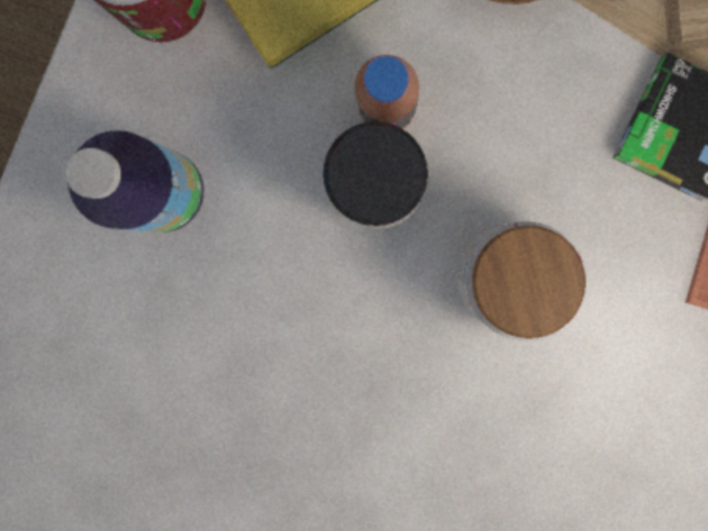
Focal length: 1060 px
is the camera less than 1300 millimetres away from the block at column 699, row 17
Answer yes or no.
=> yes
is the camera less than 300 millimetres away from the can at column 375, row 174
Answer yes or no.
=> no
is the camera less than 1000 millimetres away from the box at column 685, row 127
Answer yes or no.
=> yes
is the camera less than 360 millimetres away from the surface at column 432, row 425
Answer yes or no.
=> no
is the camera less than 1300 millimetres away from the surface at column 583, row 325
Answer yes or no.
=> yes
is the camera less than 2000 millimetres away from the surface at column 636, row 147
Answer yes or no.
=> yes
